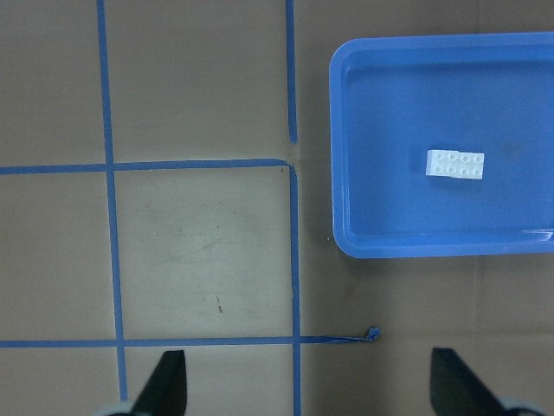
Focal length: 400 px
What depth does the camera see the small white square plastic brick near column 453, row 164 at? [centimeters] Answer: Looks like 49.8cm.
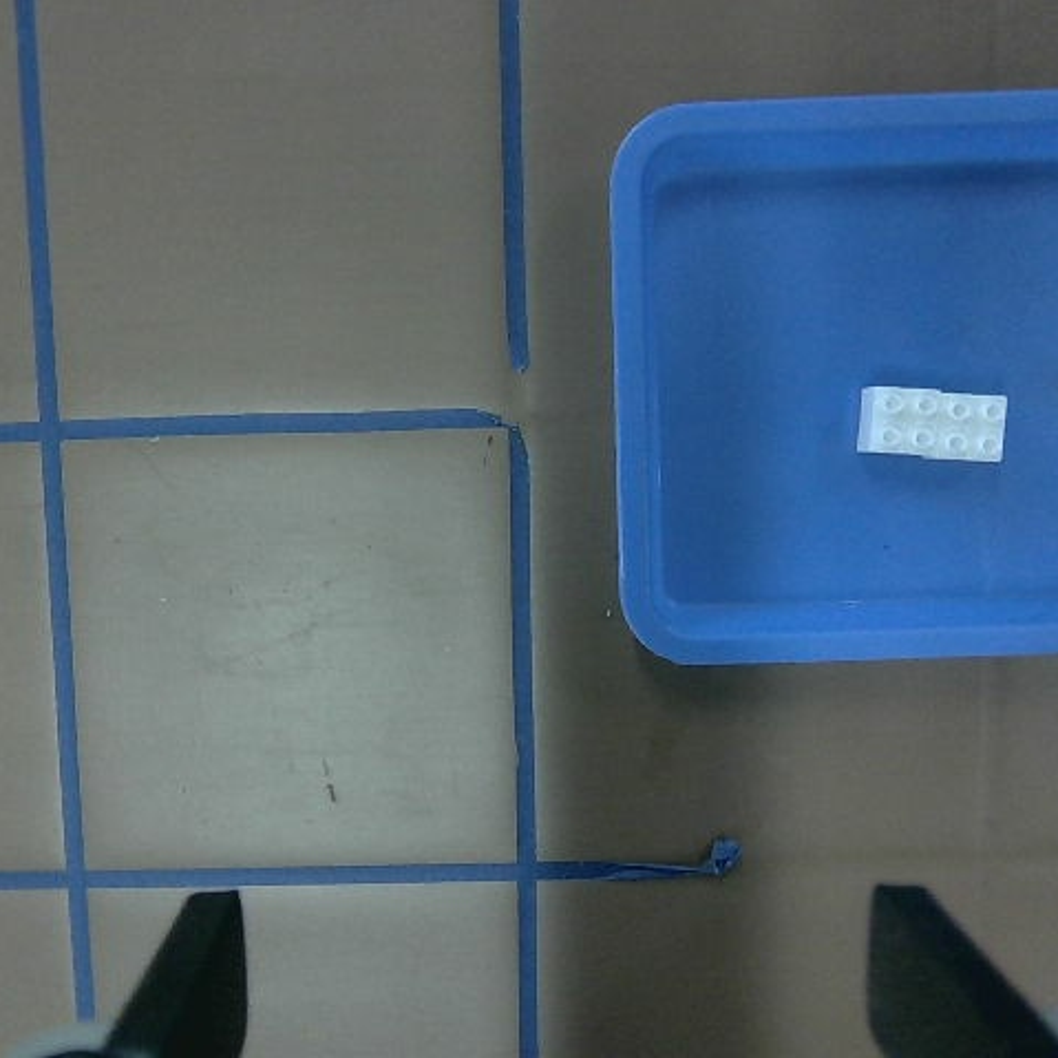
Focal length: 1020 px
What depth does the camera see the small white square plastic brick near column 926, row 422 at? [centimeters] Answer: Looks like 49.7cm.
